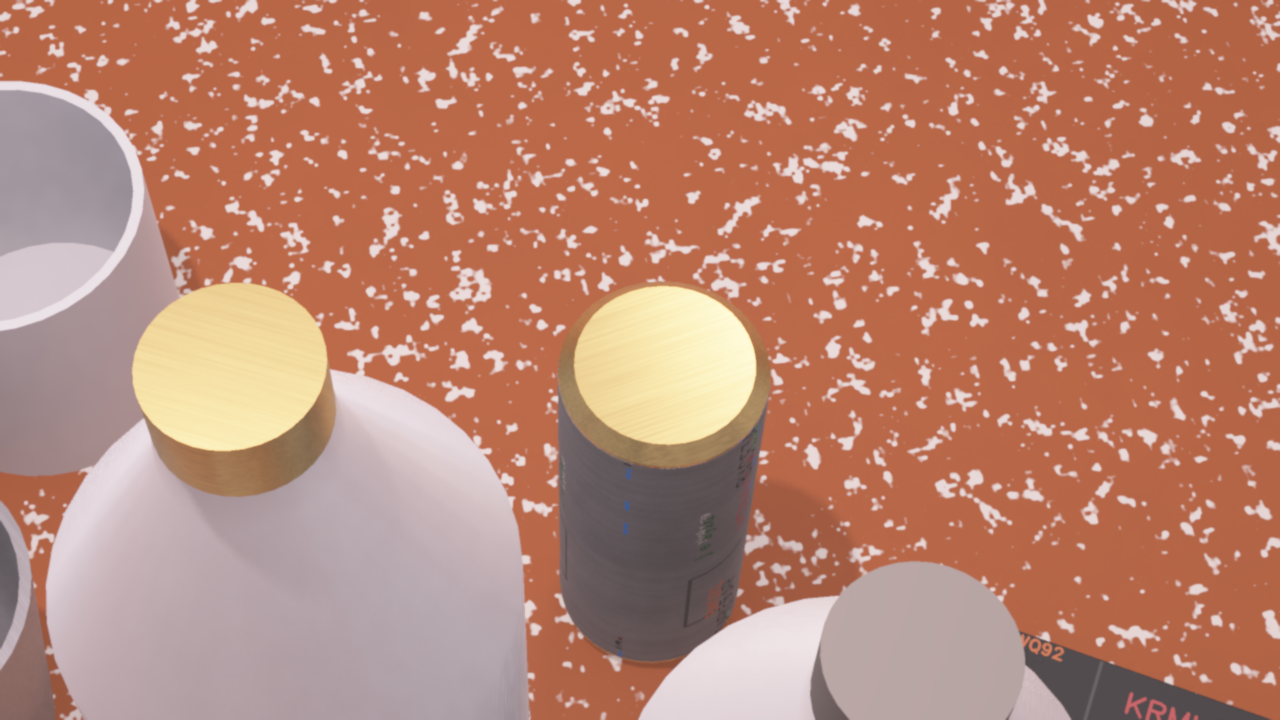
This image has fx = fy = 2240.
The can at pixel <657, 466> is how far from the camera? 21.4 inches
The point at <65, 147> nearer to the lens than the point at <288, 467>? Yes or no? No
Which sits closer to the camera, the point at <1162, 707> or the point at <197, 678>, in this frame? The point at <197, 678>
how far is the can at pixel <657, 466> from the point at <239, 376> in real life 8.3 inches
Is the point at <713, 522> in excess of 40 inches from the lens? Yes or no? No
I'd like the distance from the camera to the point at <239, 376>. 13.7 inches
